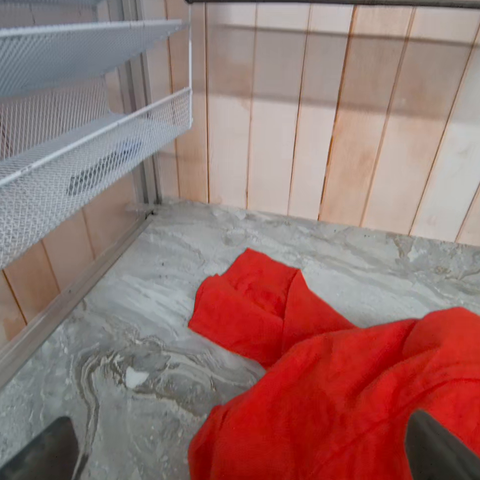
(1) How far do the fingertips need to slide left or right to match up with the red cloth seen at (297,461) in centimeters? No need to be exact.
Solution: With respect to the gripper tips, the lateral displacement of the red cloth seen at (297,461) is 3 cm right.
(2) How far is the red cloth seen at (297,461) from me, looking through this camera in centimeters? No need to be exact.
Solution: The red cloth seen at (297,461) appears at a camera distance of 18 cm.
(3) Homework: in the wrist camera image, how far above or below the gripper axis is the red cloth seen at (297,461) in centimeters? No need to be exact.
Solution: On the wrist cam picture, the red cloth seen at (297,461) is away from where the fingers aim, vertically, by 9 cm down.
